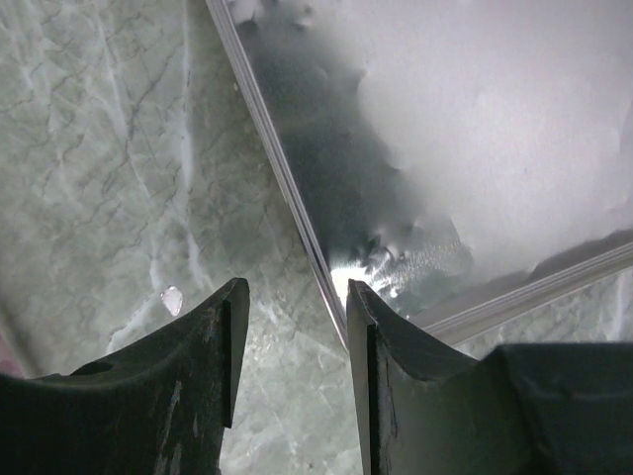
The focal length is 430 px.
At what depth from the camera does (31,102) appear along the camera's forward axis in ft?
0.451

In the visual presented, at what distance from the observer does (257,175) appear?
0.506 ft

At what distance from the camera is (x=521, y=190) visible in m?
0.170

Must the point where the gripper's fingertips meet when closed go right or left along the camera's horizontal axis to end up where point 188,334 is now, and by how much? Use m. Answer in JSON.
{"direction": "left", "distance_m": 0.022}

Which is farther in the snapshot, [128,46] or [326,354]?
[326,354]

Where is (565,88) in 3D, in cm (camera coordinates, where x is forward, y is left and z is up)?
(16.1, -9.4, 5.6)

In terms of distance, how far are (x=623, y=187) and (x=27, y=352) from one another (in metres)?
0.245

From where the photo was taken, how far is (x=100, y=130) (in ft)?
0.468

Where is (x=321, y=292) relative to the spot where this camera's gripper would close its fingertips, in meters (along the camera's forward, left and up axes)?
(0.020, -0.009, -0.004)

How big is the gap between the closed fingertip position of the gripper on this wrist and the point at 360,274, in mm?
32

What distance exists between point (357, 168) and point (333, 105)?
0.079 feet

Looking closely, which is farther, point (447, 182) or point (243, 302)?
point (447, 182)

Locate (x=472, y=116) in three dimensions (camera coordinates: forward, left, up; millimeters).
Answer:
(159, -58, 45)

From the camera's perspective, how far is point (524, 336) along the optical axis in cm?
19.0

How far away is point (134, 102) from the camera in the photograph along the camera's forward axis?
14.2 cm

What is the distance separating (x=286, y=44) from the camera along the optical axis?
14.4cm

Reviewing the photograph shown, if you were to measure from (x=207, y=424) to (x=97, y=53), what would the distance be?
118 millimetres

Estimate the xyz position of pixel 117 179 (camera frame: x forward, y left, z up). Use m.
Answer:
(0.148, 0.069, 0.020)

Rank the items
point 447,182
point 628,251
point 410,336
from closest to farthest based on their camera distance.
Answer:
1. point 410,336
2. point 447,182
3. point 628,251

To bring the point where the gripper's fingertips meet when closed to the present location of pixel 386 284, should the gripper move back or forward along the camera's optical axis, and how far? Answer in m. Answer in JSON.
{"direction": "forward", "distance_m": 0.023}

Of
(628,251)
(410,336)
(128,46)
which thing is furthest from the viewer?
(628,251)

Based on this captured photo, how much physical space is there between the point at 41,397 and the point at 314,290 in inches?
5.12

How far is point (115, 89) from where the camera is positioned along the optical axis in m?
0.140

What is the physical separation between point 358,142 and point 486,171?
0.052 m

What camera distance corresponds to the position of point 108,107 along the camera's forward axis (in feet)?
0.463

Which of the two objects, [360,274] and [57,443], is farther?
[360,274]

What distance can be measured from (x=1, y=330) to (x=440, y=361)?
0.161 m
